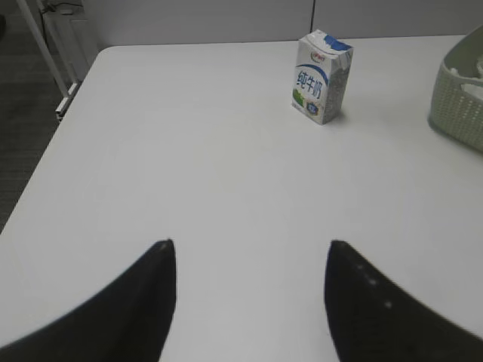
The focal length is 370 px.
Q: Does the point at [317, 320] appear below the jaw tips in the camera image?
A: Yes.
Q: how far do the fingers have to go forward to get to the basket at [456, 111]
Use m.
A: 0.346 m ahead.
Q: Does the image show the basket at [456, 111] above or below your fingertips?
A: The basket at [456, 111] appears above the fingertips in the image.
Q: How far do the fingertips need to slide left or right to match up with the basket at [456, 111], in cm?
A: 25.2 cm right to line up with the basket at [456, 111].
